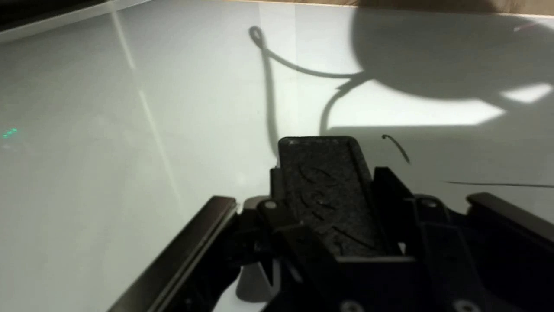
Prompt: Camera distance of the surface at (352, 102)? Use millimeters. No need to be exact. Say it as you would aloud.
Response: Two hundred ninety-seven millimetres.

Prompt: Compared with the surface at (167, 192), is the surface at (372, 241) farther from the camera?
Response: No.

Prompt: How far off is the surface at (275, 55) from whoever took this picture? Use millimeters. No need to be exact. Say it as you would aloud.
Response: Four hundred ten millimetres.

